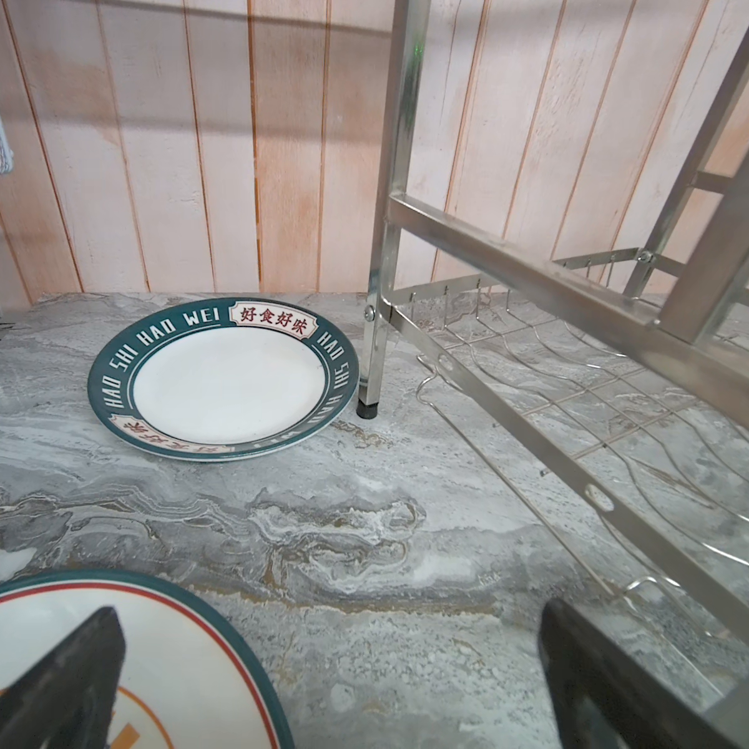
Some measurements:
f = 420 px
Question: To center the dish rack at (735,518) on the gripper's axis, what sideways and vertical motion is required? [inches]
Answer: The alignment correction needed for the dish rack at (735,518) in the tool frame is 10.0 inches to the right and 4.0 inches down.

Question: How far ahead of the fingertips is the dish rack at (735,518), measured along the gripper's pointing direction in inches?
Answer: I'd say 5.4 inches.

